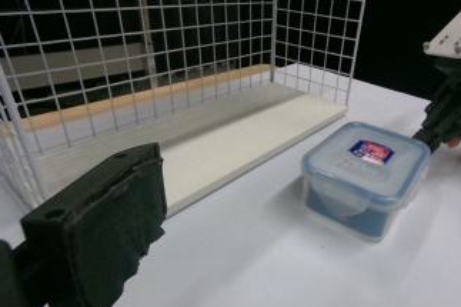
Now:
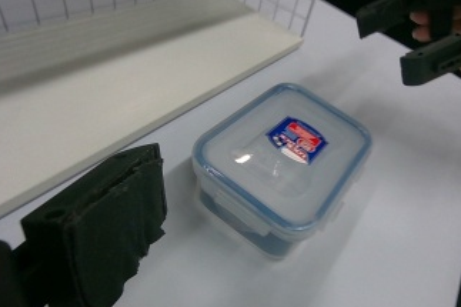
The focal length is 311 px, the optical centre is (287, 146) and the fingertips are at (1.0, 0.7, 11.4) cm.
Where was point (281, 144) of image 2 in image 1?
[361, 155]
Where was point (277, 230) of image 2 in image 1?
[373, 203]
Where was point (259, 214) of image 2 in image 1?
[357, 193]
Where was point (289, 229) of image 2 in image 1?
[382, 199]
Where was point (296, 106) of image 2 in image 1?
[364, 134]
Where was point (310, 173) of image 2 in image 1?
[387, 169]
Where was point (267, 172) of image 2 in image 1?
[356, 170]
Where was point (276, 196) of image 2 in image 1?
[367, 182]
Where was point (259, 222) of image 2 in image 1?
[358, 199]
